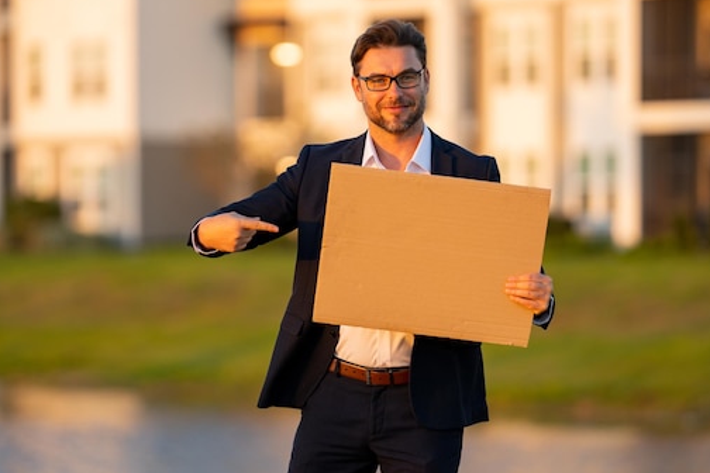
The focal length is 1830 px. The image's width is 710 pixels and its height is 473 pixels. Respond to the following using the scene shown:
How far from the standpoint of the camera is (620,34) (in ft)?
133

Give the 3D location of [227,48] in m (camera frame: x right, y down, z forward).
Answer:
(-3.39, -5.01, 48.88)

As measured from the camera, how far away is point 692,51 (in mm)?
40341

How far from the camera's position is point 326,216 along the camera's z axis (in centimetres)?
568

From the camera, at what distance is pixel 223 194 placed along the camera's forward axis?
45.7 meters

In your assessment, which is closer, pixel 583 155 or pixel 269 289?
pixel 269 289

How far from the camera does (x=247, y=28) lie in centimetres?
4799

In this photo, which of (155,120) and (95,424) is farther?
(155,120)

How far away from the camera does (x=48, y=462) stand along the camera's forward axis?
1329 cm

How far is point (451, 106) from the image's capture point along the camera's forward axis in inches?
1713

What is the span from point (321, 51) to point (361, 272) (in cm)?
4079

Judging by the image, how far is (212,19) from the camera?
48.4m

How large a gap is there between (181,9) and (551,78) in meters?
10.8

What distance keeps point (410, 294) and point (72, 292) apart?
22592 mm

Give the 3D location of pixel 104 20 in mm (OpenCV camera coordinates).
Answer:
(-6405, -5540, 47079)

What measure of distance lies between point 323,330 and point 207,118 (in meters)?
43.0

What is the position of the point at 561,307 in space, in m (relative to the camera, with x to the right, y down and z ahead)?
(2.56, 0.88, 22.76)

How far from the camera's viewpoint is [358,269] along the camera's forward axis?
572 centimetres

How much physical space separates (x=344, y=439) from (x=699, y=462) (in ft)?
24.4

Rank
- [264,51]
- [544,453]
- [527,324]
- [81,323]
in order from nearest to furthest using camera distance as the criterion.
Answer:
[527,324]
[544,453]
[81,323]
[264,51]

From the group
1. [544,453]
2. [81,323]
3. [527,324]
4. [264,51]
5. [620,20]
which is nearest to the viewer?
[527,324]

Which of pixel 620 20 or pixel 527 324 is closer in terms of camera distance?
pixel 527 324

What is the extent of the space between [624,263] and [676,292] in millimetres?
4679
